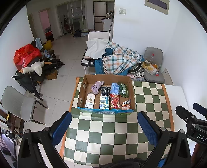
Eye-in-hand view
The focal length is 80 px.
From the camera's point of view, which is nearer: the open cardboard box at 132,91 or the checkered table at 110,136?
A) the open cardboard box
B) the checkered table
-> B
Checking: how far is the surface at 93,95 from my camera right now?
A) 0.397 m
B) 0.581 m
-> B
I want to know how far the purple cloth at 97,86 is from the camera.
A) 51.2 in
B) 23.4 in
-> B
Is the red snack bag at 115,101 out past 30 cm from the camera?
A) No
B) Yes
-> B
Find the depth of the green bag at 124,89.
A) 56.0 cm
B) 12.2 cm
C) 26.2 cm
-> A
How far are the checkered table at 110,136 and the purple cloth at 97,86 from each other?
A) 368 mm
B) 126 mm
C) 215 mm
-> A
